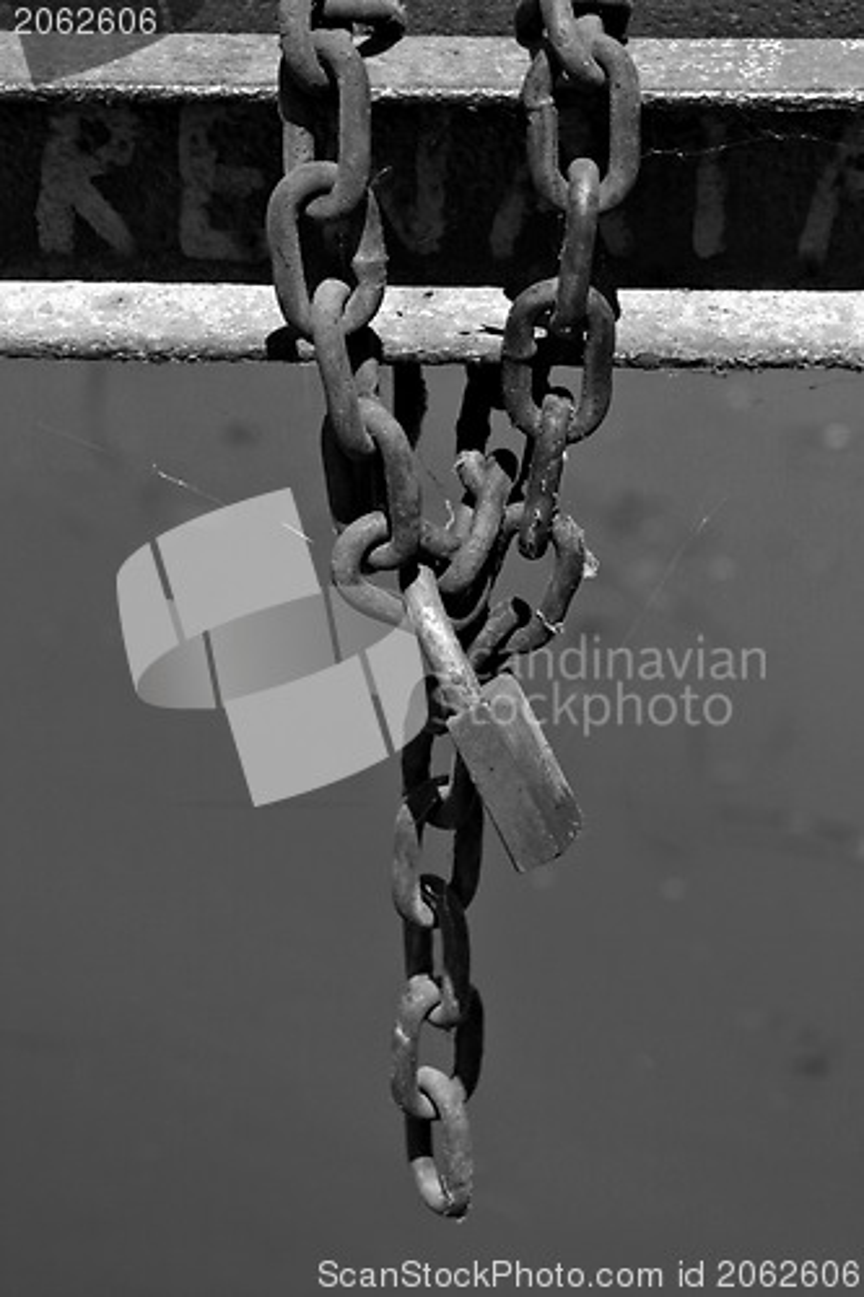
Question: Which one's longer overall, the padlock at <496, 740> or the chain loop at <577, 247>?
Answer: That would be the padlock.

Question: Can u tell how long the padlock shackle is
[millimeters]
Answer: It measures roughly 36 mm.

